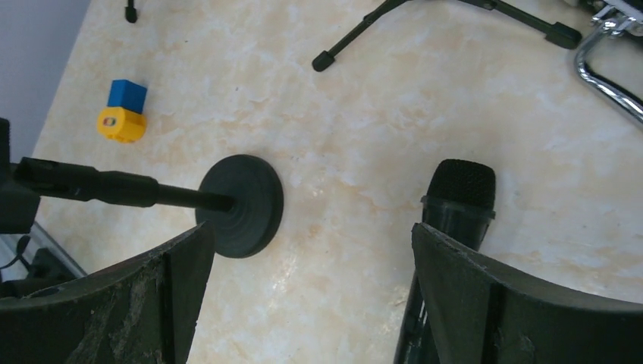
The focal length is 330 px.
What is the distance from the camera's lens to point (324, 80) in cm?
33.1

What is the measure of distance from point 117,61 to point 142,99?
0.371 feet

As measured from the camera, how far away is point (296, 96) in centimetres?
34.4

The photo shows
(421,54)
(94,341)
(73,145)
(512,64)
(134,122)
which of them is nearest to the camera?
(94,341)

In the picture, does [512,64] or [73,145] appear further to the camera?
[73,145]

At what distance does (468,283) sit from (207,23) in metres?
0.45

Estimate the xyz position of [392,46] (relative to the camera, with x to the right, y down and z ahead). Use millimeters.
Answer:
(66, -128, 303)

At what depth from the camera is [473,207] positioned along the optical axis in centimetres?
21.3

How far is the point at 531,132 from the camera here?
24.2cm

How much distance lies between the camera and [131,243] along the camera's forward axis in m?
0.43

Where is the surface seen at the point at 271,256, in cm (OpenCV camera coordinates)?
(-5.1, 7.2, 32.7)

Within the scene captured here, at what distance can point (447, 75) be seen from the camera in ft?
0.91

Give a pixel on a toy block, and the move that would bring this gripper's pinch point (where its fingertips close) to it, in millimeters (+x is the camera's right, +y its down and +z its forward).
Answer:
[125,114], offset (-253, -112, 277)

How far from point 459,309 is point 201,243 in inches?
3.79

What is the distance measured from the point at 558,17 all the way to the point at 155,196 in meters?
0.34

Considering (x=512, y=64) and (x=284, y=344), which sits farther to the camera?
(x=284, y=344)

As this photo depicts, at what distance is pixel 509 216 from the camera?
241mm

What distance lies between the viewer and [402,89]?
29.3 centimetres
